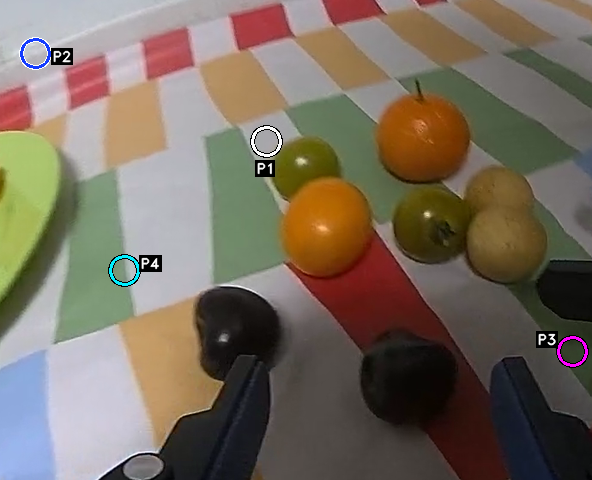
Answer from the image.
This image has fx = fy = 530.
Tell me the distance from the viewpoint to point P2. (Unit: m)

0.356

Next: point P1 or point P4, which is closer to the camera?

point P4

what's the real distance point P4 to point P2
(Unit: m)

0.246

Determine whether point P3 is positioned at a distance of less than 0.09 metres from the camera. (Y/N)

N

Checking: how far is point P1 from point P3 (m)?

0.183

